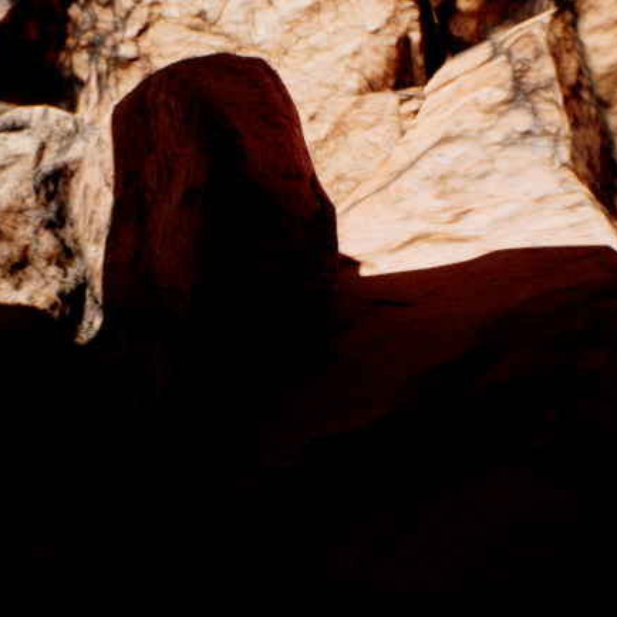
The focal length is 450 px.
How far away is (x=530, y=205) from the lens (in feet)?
27.2

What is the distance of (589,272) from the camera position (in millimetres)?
5516

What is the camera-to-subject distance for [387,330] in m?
5.40

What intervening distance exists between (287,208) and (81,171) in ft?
14.2

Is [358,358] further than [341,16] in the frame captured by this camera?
No

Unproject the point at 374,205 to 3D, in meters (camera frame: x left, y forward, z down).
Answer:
(-1.38, 10.46, -2.24)

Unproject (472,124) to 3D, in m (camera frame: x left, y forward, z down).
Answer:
(-3.69, 11.35, -4.21)

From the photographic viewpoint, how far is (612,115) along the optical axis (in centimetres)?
1331

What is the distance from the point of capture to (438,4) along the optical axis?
17.4 metres

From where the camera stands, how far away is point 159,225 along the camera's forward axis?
4.90m

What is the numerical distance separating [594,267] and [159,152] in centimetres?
503

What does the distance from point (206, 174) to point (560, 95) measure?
1128 centimetres

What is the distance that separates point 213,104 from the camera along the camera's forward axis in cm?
427

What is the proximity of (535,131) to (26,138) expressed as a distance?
10458mm

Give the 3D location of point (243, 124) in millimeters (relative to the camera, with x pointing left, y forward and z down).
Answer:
(637, 4383, -1725)

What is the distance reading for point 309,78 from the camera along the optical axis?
14.6 metres

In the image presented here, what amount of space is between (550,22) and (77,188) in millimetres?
13233

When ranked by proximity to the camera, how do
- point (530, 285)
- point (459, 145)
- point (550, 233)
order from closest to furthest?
point (530, 285) → point (550, 233) → point (459, 145)

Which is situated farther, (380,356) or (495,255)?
(495,255)

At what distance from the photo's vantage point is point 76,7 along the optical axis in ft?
49.6

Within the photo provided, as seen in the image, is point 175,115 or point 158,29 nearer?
point 175,115

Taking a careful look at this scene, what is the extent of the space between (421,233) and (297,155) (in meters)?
3.83

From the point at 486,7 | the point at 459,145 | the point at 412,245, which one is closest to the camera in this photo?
the point at 412,245
